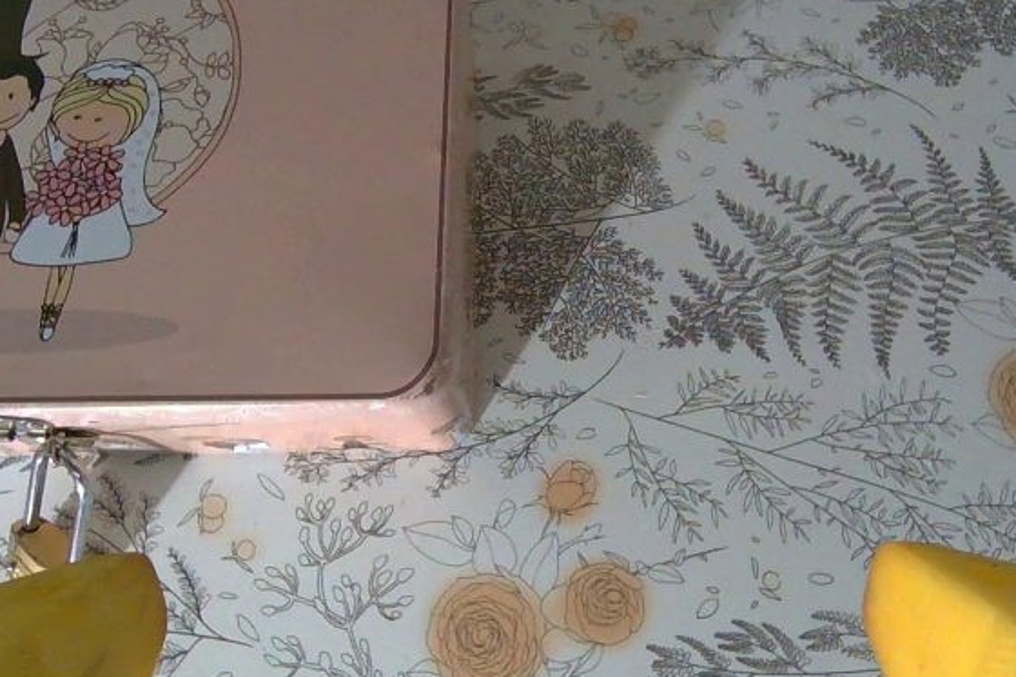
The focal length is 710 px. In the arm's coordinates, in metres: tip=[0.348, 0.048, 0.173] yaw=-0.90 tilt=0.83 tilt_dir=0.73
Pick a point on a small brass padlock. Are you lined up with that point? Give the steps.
Small brass padlock: at (37, 538)
Where the gripper would land, going straight down: (542, 599)
Offset right in the picture: about -0.166 m
Offset up in the picture: about 0.019 m
Picture right, in the arm's axes = (cos(yaw), sin(yaw)) = (cos(-0.90), sin(-0.90)) = (0.622, -0.783)
Picture up, in the arm's axes = (-sin(yaw), cos(yaw)) = (0.783, 0.622)
Move = offset right * picture right + offset up * picture up = -0.166 * (0.622, -0.783) + 0.019 * (0.783, 0.622) = (-0.088, 0.142) m
Goal = tip + move = (0.348, 0.048) + (-0.088, 0.142) = (0.260, 0.190) m
Distance to move = sqrt((-0.088)^2 + 0.142^2) = 0.167 m
Lined up (within 0.02 m)? 0.167 >= 0.02, so no
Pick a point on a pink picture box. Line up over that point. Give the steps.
Pink picture box: at (195, 133)
Where the gripper would land, going straight down: (542, 599)
Offset right in the picture: about -0.097 m
Offset up in the picture: about 0.128 m
Picture right, in the arm's axes = (cos(yaw), sin(yaw)) = (cos(-0.90), sin(-0.90)) = (0.622, -0.783)
Picture up, in the arm's axes = (-sin(yaw), cos(yaw)) = (0.783, 0.622)
Move = offset right * picture right + offset up * picture up = -0.097 * (0.622, -0.783) + 0.128 * (0.783, 0.622) = (0.040, 0.156) m
Goal = tip + move = (0.348, 0.048) + (0.040, 0.156) = (0.388, 0.204) m
Distance to move = sqrt(0.040^2 + 0.156^2) = 0.161 m
Lined up before moving (within 0.02 m)? 0.161 >= 0.02, so no
